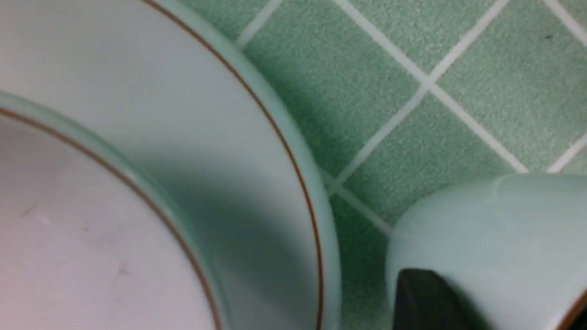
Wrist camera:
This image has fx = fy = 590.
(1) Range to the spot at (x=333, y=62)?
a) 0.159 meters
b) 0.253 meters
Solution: a
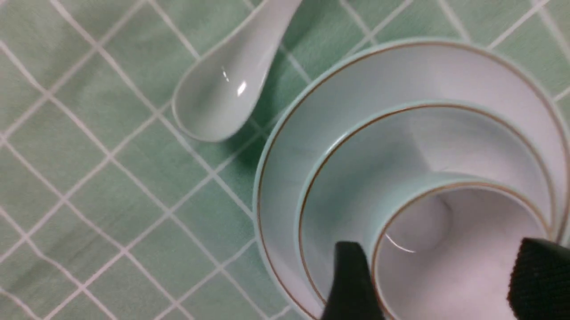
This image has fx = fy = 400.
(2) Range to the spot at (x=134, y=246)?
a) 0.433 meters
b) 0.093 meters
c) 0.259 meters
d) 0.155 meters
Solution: c
